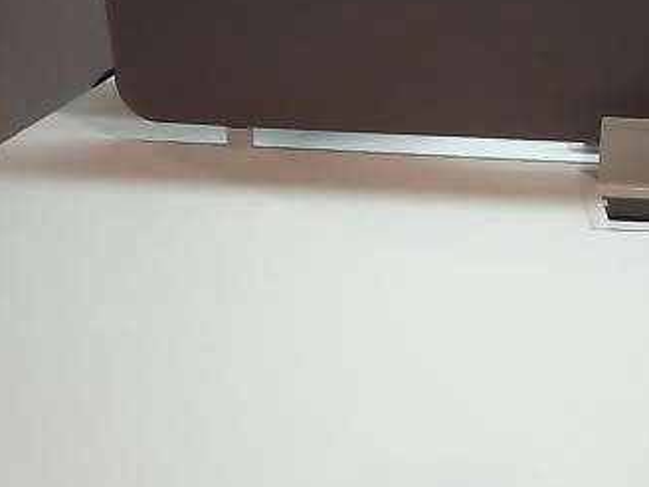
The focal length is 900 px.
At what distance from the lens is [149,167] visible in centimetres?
79.9

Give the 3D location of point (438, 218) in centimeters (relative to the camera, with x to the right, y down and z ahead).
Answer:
(8.5, -1.9, 67.4)

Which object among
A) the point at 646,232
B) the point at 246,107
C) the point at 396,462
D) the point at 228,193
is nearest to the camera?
the point at 396,462

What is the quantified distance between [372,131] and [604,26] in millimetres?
219

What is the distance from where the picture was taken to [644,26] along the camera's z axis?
70.8 centimetres

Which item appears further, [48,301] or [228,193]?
[228,193]

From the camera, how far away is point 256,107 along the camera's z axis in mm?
813

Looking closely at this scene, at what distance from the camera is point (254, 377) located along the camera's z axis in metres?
0.477

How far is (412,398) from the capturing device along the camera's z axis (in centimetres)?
44.9

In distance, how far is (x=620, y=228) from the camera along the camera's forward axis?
2.125 ft

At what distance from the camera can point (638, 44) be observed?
71.5 centimetres

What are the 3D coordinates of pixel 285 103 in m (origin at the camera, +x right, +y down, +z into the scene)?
(-0.033, -0.123, 0.805)

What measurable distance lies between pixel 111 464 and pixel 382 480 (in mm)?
120

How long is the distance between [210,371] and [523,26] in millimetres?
412

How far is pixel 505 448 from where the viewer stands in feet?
1.337

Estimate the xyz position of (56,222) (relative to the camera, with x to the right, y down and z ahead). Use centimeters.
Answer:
(-19.1, -1.5, 68.6)

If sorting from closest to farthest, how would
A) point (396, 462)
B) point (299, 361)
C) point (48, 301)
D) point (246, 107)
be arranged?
point (396, 462) → point (299, 361) → point (48, 301) → point (246, 107)

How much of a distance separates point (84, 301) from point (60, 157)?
0.302 m

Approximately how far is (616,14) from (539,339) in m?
0.339

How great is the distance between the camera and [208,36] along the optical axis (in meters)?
0.792

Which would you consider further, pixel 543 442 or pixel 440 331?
pixel 440 331

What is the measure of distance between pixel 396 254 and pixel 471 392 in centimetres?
18.0

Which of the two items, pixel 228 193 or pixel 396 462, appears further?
pixel 228 193
